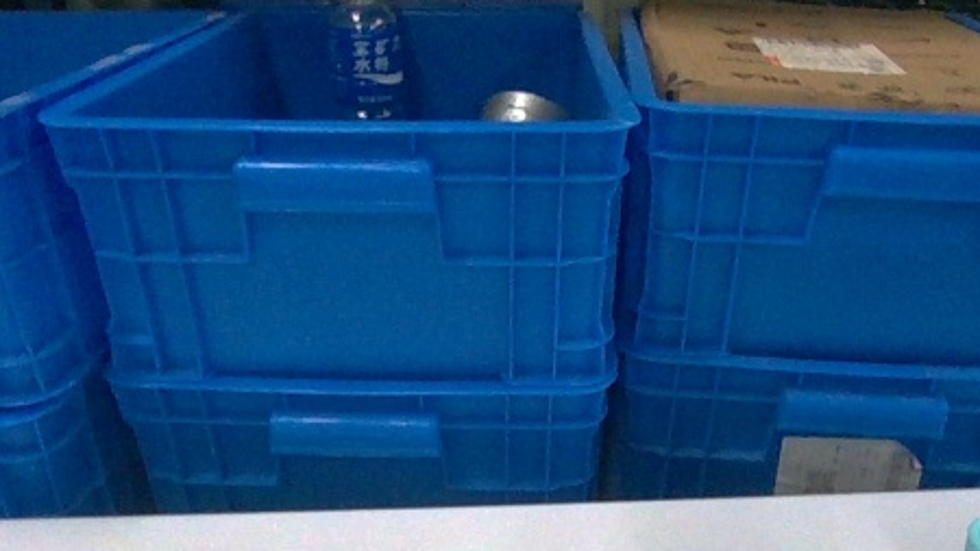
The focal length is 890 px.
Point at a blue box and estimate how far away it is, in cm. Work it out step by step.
Pixel: (288, 240)
Endpoints: (77, 193), (617, 193)
Span in the image = 617 - 77 = 540 px
True span ≈ 28.7 cm
Distance = focal length · true span / span in the image = 890 · 28.7 / 540 = 47.3 cm
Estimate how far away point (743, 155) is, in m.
0.497
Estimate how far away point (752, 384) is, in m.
0.568
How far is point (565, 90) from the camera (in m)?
0.818
